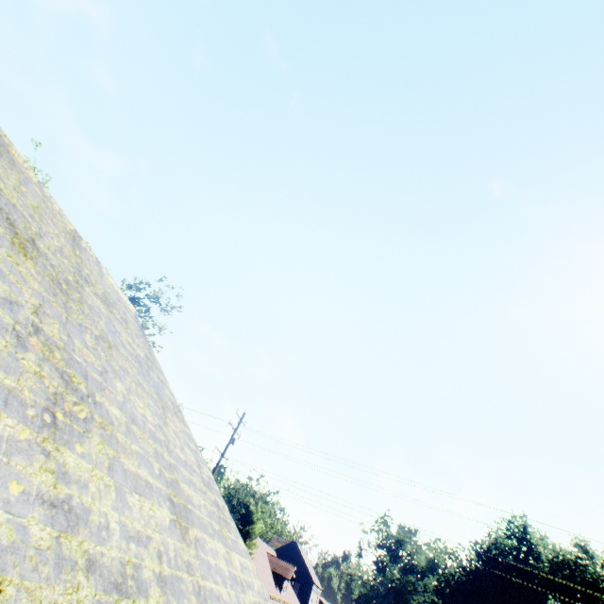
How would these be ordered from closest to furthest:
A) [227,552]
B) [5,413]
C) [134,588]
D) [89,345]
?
1. [5,413]
2. [134,588]
3. [89,345]
4. [227,552]

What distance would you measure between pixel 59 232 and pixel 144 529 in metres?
5.00

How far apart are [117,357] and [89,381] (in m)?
1.39

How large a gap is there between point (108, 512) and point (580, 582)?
74209 mm

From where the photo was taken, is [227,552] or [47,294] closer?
[47,294]

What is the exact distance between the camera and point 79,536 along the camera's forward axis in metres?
2.42

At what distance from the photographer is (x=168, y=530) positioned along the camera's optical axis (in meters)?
3.84

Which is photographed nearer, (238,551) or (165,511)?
(165,511)

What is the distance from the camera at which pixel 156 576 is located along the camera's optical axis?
3.13 metres

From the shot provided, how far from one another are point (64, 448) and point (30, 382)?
0.68m

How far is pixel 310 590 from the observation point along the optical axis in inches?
2010

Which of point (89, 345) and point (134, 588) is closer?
point (134, 588)

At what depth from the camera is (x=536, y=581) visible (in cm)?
5097

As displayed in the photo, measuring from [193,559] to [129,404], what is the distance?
7.61ft

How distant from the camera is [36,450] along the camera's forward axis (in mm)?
2428

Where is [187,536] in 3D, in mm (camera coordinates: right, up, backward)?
(-1624, -3322, -4277)

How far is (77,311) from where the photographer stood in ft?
14.7

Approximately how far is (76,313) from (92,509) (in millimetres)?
2776

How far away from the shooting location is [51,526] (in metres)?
2.21

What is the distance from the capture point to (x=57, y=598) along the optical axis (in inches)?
78.0

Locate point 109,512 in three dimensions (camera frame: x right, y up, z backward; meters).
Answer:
(-1.86, -2.04, -2.92)

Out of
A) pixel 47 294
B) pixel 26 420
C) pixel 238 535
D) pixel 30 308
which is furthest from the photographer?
pixel 238 535

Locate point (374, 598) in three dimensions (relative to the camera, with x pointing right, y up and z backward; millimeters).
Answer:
(18034, -74141, -75438)
